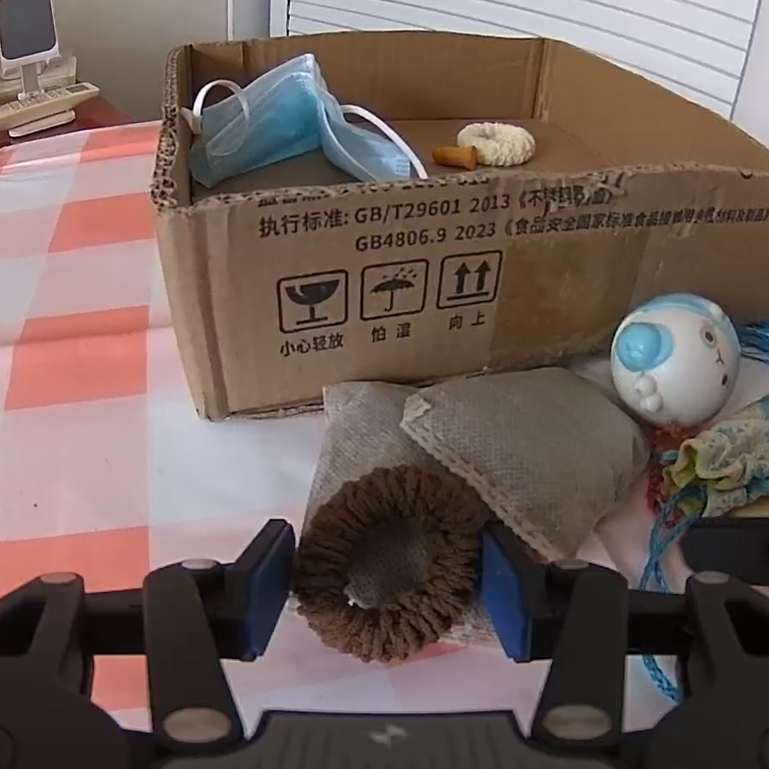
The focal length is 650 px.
With a gradient filter shading the lower part of the frame, which of the brown scrunchie at column 378, row 503 or the cream scrunchie at column 495, row 145 receives heavier shading?

The brown scrunchie

If the rule is 'grab the cream scrunchie at column 495, row 145 unless it is farther from the camera than the brown scrunchie at column 378, row 503', should the cream scrunchie at column 495, row 145 be grabbed?

No

In a copy of this image mirrored left-to-right, is the cream scrunchie at column 495, row 145 to the right or left of the brown scrunchie at column 378, row 503?

Left

